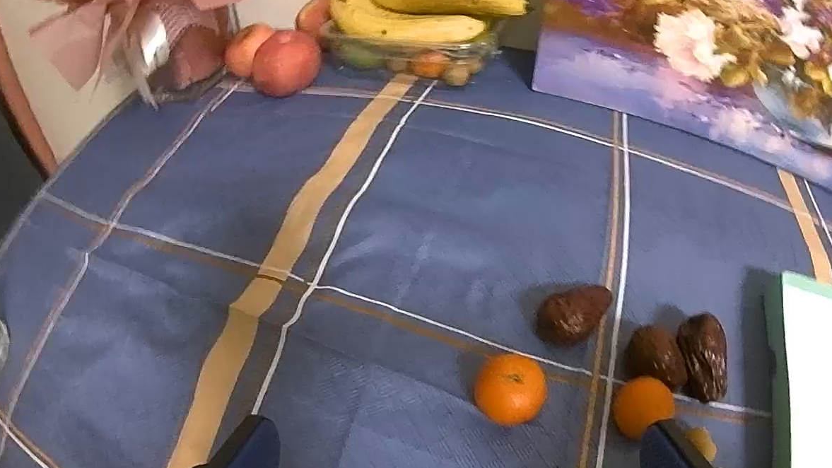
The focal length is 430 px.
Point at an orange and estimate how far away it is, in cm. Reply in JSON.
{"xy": [510, 392], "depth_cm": 21.6}
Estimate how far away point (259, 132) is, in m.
0.37
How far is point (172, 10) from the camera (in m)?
0.29
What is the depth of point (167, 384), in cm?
23.4
